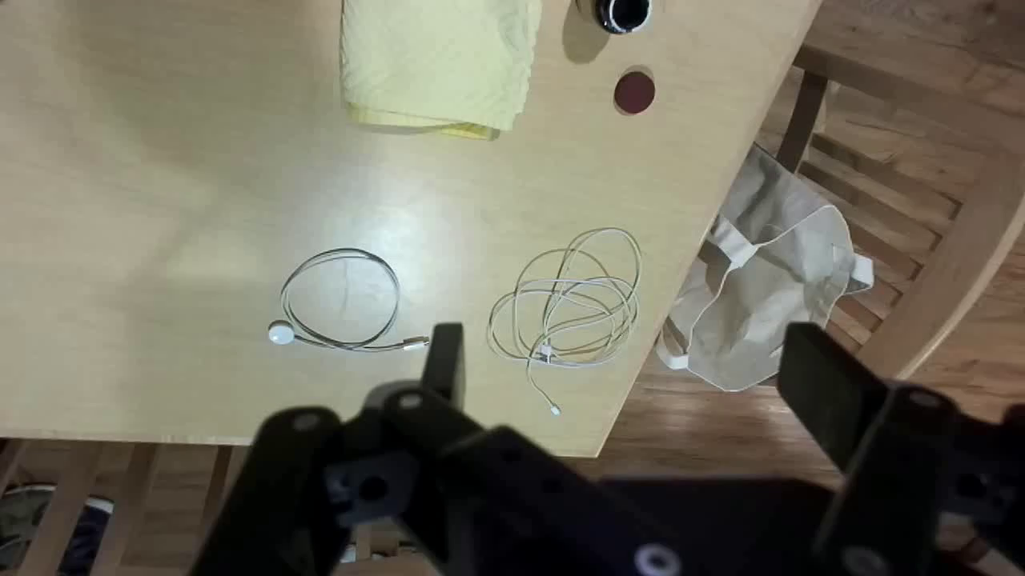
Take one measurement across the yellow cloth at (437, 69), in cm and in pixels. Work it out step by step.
Actual size: about 17.2 cm
Endpoints: (341, 69), (529, 69)
Size in the image = 529 - 341 = 188 px
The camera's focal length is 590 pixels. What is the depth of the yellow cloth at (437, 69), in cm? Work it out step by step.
Depth = focal length * actual size / size in the image = 590 * 17.2 / 188 = 54.0 cm
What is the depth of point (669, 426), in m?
2.21
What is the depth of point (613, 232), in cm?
69.6
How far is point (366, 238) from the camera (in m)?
0.64
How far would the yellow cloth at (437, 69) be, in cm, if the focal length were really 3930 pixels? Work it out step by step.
Depth = focal length * actual size / size in the image = 3930 * 17.2 / 188 = 359.6 cm
